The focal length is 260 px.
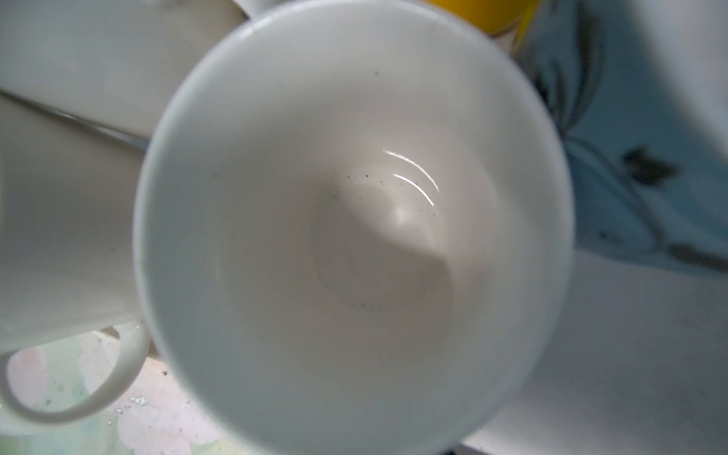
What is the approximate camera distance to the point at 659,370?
11.7 cm

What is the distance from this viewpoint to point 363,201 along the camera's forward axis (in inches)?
4.56

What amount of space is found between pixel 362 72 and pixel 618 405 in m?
0.171

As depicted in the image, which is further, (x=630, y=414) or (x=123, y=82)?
(x=630, y=414)

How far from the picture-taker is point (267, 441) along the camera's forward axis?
0.053 m

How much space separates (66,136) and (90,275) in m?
0.043

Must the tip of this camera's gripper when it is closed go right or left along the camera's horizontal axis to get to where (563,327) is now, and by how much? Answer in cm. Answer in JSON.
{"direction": "right", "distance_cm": 9.4}

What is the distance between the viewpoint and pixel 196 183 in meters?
0.061

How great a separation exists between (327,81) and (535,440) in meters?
0.167

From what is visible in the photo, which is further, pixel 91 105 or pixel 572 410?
pixel 572 410

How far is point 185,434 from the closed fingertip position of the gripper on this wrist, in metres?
0.133

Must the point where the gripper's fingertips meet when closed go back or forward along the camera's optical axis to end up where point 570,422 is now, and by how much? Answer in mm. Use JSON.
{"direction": "forward", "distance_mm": 25}

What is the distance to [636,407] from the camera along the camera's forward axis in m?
0.117

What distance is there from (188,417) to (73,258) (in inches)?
4.55

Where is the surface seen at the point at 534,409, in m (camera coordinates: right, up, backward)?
(0.080, -0.078, -0.123)

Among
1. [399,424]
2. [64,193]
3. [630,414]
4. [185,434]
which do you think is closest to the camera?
[399,424]

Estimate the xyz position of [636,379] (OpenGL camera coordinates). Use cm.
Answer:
(12.5, -6.2, -11.8)

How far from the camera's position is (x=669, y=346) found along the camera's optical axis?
0.383ft

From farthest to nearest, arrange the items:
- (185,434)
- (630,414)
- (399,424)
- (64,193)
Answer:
(185,434), (630,414), (64,193), (399,424)

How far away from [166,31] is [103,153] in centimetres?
4.6

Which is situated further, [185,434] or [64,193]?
[185,434]

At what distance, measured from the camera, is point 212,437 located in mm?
147

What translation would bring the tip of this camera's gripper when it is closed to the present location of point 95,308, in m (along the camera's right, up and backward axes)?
(-0.102, 0.025, 0.000)

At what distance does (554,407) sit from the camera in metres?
0.122

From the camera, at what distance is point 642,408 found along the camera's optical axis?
117mm

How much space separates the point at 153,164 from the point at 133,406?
0.178 meters

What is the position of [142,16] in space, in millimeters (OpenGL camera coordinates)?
(-62, 56, -70)
